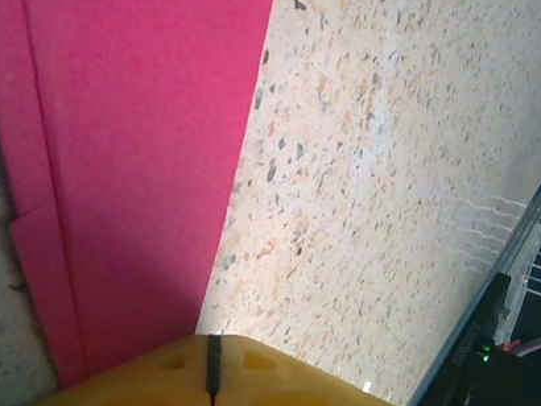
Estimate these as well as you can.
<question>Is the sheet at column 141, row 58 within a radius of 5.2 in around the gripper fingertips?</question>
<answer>yes</answer>
